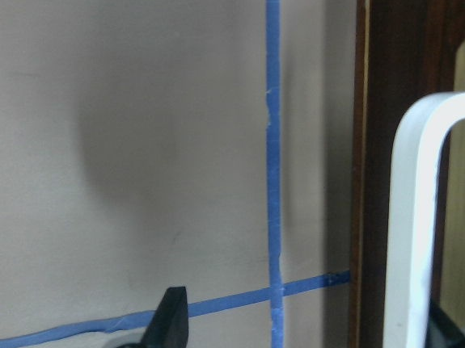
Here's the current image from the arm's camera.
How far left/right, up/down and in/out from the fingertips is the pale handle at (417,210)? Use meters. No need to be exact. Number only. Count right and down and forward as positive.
[+0.04, -0.04, -0.03]
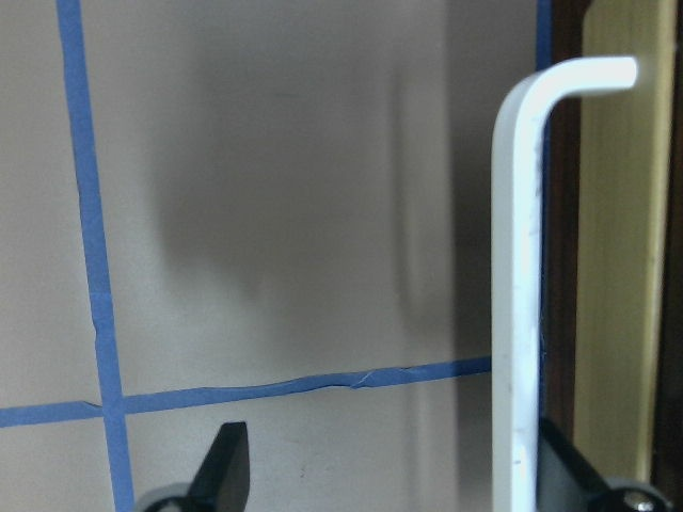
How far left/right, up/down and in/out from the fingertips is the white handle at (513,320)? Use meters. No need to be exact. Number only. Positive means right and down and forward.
[+0.03, -0.05, -0.03]
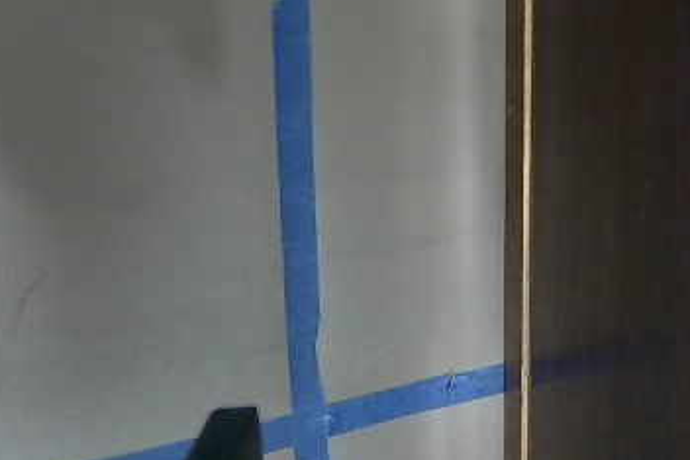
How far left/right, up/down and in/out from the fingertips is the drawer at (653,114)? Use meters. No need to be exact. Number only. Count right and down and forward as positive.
[+0.03, -0.05, +0.05]
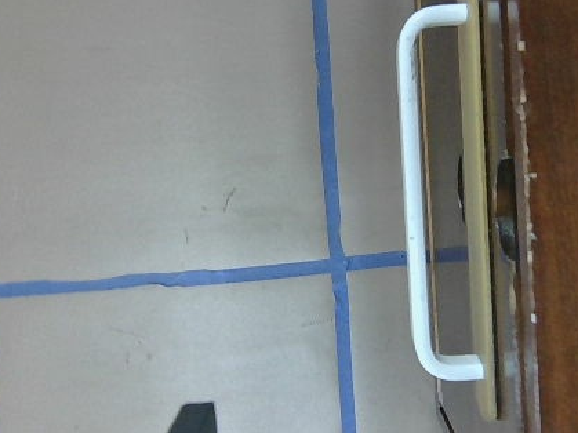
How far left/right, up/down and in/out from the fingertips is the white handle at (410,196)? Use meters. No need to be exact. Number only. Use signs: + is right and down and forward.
[+0.01, -0.04, +0.14]
